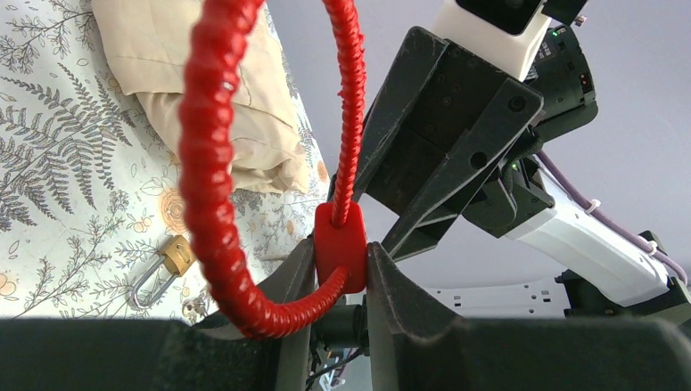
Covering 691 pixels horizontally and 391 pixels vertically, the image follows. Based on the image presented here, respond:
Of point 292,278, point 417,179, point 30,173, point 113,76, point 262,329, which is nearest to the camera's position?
point 262,329

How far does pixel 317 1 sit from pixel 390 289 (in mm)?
664

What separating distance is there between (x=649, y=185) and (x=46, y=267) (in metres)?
0.84

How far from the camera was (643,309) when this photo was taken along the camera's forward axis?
0.38 metres

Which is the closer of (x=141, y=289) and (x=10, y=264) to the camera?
(x=10, y=264)

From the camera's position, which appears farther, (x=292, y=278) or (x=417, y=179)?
(x=417, y=179)

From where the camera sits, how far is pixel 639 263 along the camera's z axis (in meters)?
0.36

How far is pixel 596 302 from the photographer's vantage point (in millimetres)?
425

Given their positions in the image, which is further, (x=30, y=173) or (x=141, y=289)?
(x=141, y=289)

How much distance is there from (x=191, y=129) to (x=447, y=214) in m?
0.18

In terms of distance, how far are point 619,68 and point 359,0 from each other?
42.6 cm

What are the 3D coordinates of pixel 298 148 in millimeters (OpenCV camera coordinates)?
(-60, -59, 486)

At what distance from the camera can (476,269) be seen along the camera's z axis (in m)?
0.84

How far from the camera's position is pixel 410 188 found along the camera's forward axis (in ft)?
0.74

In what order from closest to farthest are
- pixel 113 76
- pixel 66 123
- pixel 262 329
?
pixel 262 329, pixel 66 123, pixel 113 76

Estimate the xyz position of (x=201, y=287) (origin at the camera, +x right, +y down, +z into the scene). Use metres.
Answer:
(-0.143, 0.091, 0.379)

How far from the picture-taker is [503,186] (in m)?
0.28

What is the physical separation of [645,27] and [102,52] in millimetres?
704

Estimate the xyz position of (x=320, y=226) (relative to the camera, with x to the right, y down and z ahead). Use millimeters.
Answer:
(-9, 11, 139)

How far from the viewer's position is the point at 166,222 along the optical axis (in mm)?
353

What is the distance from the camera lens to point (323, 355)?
55.4cm

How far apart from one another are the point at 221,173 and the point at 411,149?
6.84 inches

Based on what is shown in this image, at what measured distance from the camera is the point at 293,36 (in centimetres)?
68.1
